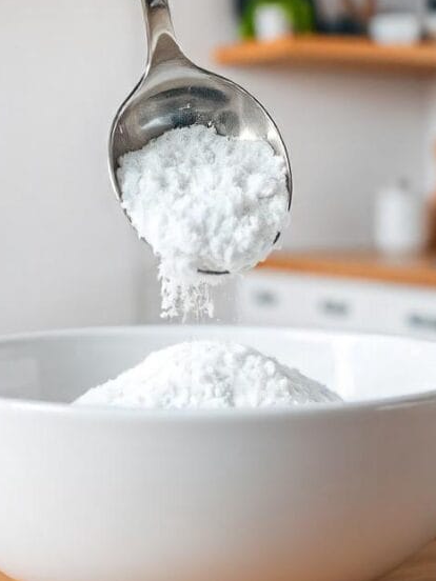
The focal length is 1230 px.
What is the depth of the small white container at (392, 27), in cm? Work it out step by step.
Opposite edges: (368, 29), (421, 29)
Actual span ≈ 14.9 cm
Span in pixels = 421 − 368 = 53 px
Distance = focal length × actual span / span in pixels = 1230 × 14.9 / 53 = 345.8 cm
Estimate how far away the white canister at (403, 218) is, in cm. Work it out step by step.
Opposite edges: (400, 181), (399, 256)
Actual span ≈ 21.9 cm
Span in pixels = √((400 − 399)² + (256 − 181)²) = 75 px
Distance = focal length × actual span / span in pixels = 1230 × 21.9 / 75 = 359.2 cm
